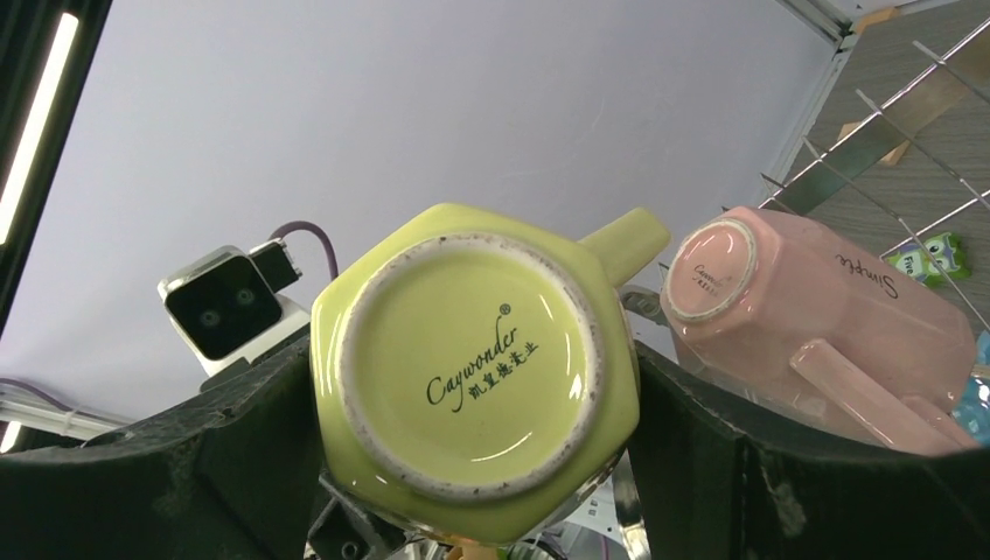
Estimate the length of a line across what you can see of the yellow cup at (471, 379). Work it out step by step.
Real size ≈ 6.3 cm
Opposite edges: (312, 374), (638, 386)
Size in pixels = √((638 − 312)² + (386 − 374)²) = 326 px
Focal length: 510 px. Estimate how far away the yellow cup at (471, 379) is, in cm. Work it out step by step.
Depth = focal length × real size ÷ size in pixels = 510 × 6.3 ÷ 326 = 9.9 cm
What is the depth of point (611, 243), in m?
0.146
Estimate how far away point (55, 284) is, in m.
0.651
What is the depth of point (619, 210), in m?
0.834
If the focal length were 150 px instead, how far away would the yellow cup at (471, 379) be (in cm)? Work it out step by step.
Depth = focal length × real size ÷ size in pixels = 150 × 6.3 ÷ 326 = 2.9 cm
